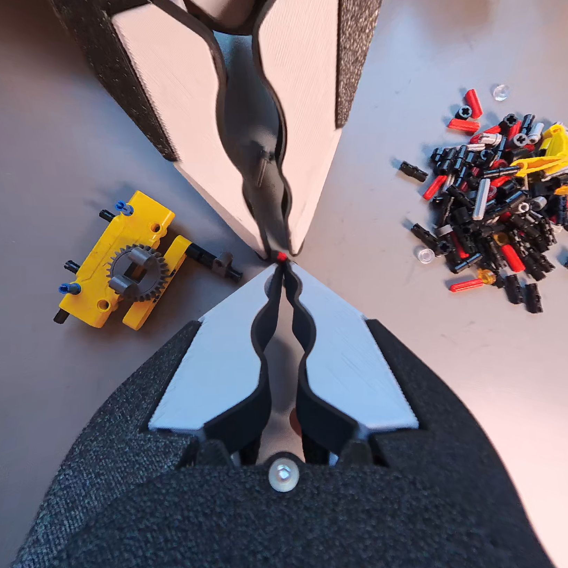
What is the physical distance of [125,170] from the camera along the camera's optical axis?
17.0 cm

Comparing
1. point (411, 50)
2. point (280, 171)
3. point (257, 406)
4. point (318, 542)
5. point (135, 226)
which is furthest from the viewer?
point (411, 50)

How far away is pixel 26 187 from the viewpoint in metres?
0.170

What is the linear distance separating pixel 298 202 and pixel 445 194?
0.091 m

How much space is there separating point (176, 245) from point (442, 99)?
17.5 centimetres

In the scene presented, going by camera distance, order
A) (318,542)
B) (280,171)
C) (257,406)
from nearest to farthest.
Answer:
1. (318,542)
2. (257,406)
3. (280,171)

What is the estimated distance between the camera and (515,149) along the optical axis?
152mm

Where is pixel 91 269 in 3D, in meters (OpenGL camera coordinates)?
(-0.100, 0.007, -0.146)

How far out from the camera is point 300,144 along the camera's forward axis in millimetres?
109

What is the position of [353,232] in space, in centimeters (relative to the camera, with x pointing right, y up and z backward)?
(3.9, 2.9, -15.9)

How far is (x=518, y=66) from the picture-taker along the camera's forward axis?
0.550ft

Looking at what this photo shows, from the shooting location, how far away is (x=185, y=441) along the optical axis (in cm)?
5.9

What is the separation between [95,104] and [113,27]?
0.392ft

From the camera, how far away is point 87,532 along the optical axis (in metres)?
0.043

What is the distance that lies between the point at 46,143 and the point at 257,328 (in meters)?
0.186

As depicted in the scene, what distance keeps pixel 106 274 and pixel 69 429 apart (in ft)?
0.295

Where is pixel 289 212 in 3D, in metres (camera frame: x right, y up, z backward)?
(0.002, 0.032, -0.128)

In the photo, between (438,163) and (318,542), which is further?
(438,163)

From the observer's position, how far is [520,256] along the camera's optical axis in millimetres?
149

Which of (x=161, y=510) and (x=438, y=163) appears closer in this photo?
(x=161, y=510)

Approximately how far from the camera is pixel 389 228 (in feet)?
0.521

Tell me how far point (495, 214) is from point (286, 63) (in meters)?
0.129

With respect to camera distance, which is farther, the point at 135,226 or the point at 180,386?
the point at 135,226
